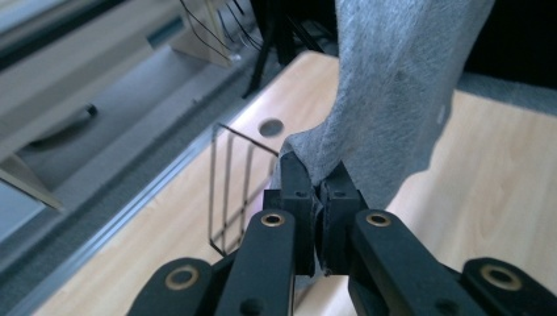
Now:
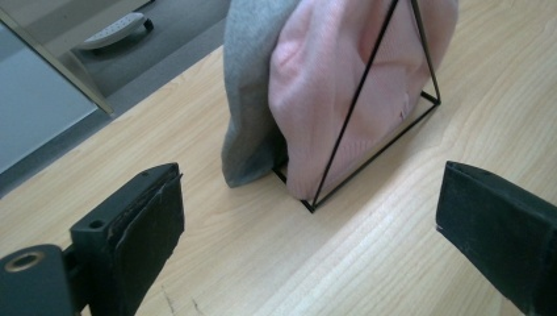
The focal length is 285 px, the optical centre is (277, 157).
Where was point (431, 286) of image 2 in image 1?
out of view
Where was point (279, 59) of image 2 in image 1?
hidden
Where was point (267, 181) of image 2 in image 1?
hidden
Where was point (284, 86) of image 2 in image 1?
hidden
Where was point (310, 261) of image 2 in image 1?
out of view
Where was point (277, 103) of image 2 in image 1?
hidden
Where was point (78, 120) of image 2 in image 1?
[22, 223]
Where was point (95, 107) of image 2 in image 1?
[41, 205]
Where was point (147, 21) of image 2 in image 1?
[91, 108]
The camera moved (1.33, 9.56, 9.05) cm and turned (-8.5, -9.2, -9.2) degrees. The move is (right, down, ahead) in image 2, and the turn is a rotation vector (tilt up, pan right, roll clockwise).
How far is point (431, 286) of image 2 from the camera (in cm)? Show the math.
In image 1: out of view, so can't triangulate
Depth by eye: about 22.9 cm
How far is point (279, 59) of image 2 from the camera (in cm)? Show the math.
In image 1: hidden, so can't triangulate
Depth by eye: about 18.7 cm
